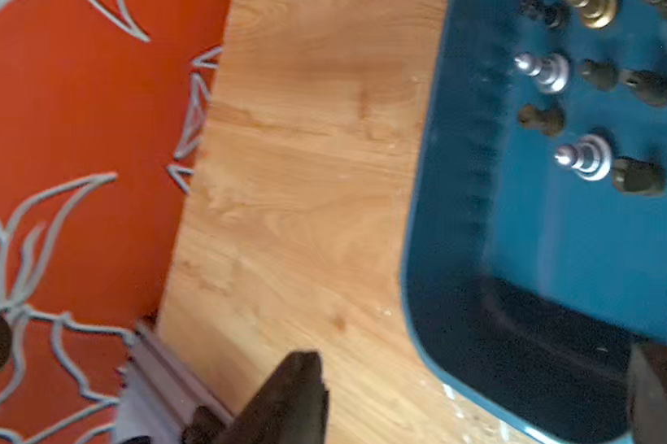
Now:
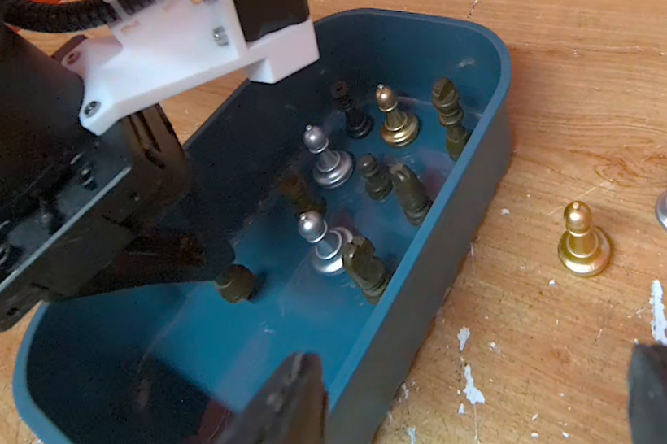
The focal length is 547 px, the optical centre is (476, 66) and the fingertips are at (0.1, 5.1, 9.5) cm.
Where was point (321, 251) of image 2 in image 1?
[583, 166]
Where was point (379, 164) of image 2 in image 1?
[601, 67]
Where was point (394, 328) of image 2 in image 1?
out of view
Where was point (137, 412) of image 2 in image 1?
[505, 330]
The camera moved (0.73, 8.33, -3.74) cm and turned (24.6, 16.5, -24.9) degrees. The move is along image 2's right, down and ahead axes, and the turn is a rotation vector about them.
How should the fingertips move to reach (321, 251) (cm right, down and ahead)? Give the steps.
Match in image 1: (583, 166)
Lens distortion: small
Without the rotation = (583, 166) rotated by (-24.6, -16.5, 24.9) degrees = (310, 450)
Shift in y = 450 − 251 = 199 px
Pixels from centre = 450 − 66 = 384 px
Depth = (focal length × move down − pixels from centre × move ahead) / shift = (547 × 8.33 − 384 × (-3.74)) / 199 = (4556.51 − (-1436.16)) / 199 = 5992.67 / 199 = 30.1 cm
Right of the camera ≈ -8.5 cm
Down from the camera ≈ 9.6 cm
From the fingertips = (right, down, depth) − fingertips = (-8.5, 9.6, 30.1) − (0.1, 5.1, 9.5) = (-8.6, 4.5, 20.6) cm
Between the fingers? no
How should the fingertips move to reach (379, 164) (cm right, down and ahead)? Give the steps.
Match in image 1: (601, 67)
Lens distortion: small
Without the rotation = (601, 67) rotated by (-24.6, -16.5, 24.9) degrees = (381, 333)
Shift in y = 333 − 164 = 169 px
Pixels from centre = 333 − 66 = 267 px
Depth = (focal length × move down − pixels from centre × move ahead) / shift = (547 × 8.33 − 267 × (-3.74)) / 169 = (4556.51 − (-998.58)) / 169 = 5555.09 / 169 = 32.9 cm
Right of the camera ≈ -5.8 cm
Down from the camera ≈ 5.5 cm
From the fingertips = (right, down, depth) − fingertips = (-5.8, 5.5, 32.9) − (0.1, 5.1, 9.5) = (-5.9, 0.4, 23.4) cm
Between the fingers? no
